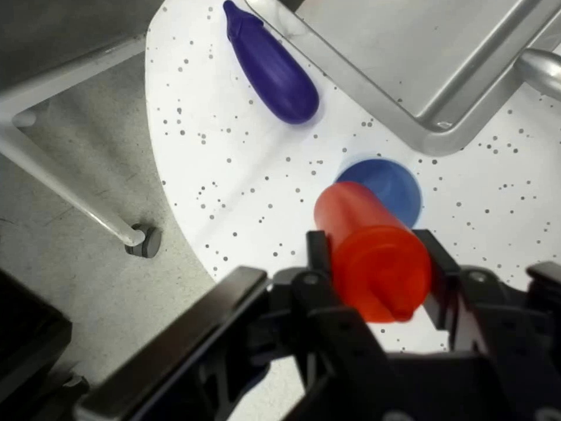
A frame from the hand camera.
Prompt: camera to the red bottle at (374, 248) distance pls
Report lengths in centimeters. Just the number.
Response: 13.8

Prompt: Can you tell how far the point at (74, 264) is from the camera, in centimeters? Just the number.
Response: 91.9

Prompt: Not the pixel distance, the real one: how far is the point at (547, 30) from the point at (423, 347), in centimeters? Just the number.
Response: 22.1

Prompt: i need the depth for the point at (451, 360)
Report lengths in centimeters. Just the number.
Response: 9.0

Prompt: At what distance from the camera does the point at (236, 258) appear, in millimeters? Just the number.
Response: 302

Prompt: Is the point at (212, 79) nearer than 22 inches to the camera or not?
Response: Yep

